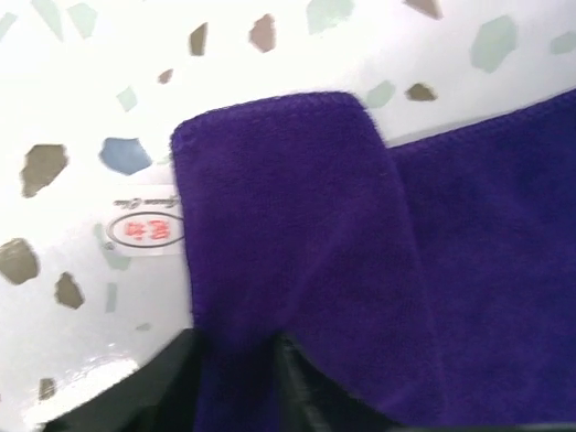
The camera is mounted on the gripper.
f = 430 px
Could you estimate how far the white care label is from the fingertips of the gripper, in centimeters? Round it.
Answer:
5
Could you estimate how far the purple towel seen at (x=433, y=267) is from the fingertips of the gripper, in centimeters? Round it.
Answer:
8
